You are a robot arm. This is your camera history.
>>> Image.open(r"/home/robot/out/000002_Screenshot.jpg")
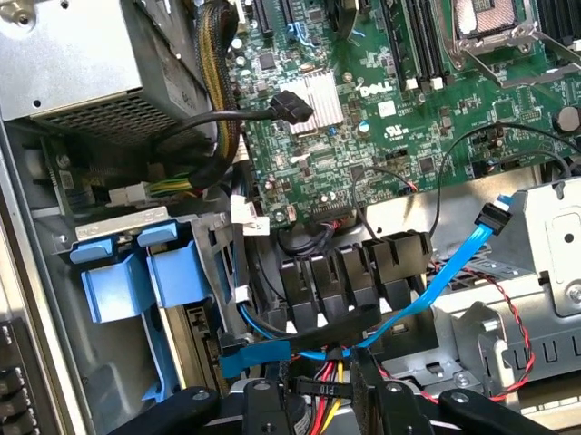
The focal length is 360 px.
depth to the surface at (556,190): 22.1 centimeters
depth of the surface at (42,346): 15.6 centimeters
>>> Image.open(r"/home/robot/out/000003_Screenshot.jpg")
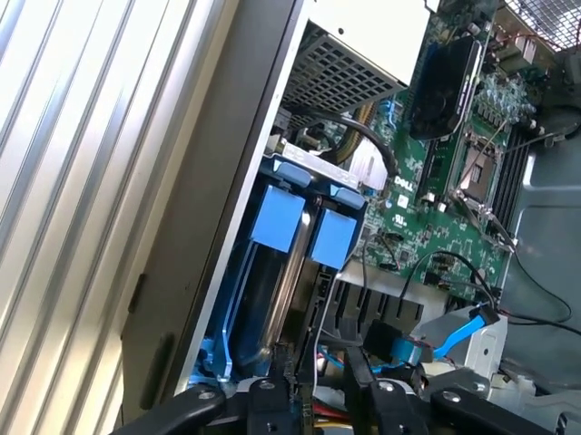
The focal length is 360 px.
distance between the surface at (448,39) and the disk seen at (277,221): 30.6 centimeters
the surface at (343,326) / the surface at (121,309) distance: 17.5 centimeters
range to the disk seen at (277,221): 16.2 centimeters
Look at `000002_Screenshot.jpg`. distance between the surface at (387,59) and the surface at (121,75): 22.2 centimeters
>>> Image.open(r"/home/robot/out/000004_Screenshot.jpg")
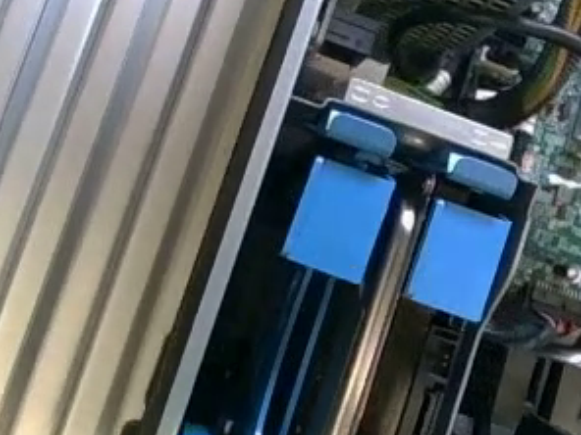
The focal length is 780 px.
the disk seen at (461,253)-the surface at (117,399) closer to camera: the disk seen at (461,253)
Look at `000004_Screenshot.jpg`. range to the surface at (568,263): 33.4 centimeters
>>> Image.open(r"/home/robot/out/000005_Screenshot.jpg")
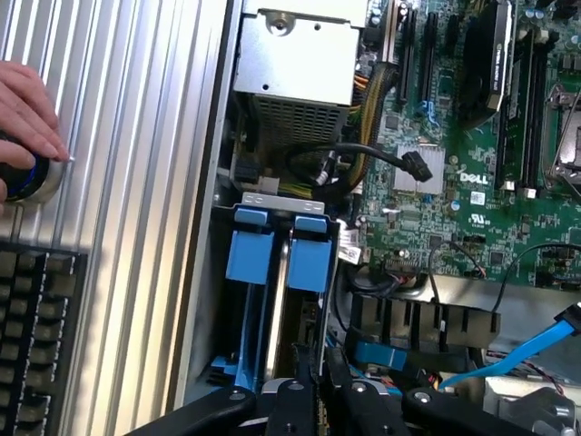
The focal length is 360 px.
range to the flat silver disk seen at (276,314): 19.5 centimeters
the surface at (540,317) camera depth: 33.8 centimeters
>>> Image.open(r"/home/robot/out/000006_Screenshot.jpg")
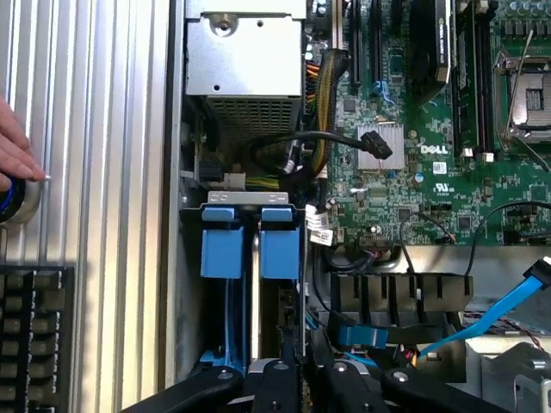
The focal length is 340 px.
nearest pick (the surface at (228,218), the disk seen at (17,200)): the surface at (228,218)
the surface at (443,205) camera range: 32.1 centimeters
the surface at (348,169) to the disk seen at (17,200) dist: 32.1 centimeters
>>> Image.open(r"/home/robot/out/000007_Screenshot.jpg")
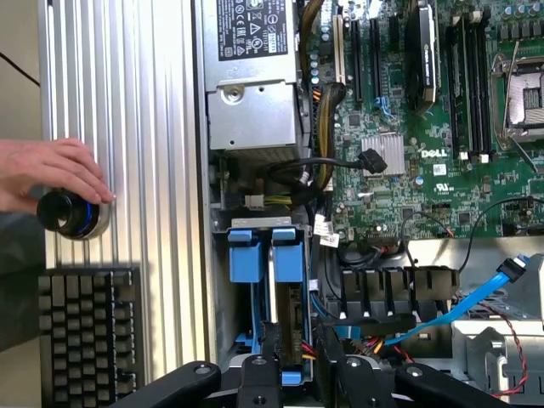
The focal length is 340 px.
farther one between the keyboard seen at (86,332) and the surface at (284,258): the keyboard seen at (86,332)
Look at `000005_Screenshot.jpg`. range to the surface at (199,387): 21.4 centimeters
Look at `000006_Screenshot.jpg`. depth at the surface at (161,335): 34.4 centimeters
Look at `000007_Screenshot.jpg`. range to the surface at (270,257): 25.5 centimeters
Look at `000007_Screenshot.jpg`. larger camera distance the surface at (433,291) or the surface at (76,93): the surface at (76,93)
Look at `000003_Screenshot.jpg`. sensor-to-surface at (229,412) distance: 9.0 centimeters
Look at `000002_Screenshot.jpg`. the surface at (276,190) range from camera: 30.2 centimeters
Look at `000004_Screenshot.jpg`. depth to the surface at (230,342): 22.4 centimeters
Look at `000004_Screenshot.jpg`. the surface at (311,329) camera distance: 21.1 centimeters
